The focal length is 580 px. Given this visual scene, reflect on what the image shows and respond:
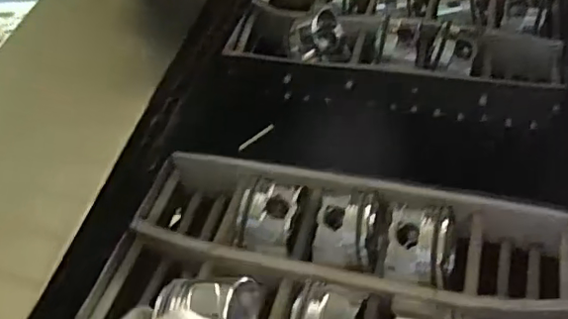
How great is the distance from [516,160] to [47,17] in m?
0.590

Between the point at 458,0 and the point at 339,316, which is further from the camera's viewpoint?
the point at 458,0

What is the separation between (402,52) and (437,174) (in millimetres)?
170

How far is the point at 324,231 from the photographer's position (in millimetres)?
533

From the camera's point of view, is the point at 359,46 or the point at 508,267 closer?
the point at 508,267

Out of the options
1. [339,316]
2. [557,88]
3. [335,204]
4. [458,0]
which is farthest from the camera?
[458,0]

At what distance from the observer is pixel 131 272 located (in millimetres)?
574

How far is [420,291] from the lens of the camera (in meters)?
0.494

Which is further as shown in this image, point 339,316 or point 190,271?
point 190,271

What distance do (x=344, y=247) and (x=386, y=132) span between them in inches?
10.41

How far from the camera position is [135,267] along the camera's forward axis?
57.4 centimetres

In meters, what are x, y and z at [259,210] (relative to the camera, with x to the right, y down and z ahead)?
(-0.023, 0.047, 0.540)

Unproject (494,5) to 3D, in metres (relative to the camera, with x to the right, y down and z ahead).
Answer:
(0.287, -0.210, 0.791)

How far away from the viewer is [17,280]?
0.714 meters

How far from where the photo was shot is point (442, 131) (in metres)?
0.734

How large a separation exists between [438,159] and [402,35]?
16.4cm

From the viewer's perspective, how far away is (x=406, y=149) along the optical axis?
0.753 metres

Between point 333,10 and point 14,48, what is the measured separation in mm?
397

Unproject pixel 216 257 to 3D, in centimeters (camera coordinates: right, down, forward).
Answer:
(-6.5, 9.3, 55.2)

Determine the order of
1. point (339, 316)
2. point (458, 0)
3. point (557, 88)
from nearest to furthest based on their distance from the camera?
point (339, 316)
point (557, 88)
point (458, 0)

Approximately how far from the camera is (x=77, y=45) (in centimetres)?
73.1

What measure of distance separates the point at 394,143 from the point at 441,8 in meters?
0.187

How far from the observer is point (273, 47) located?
0.898m
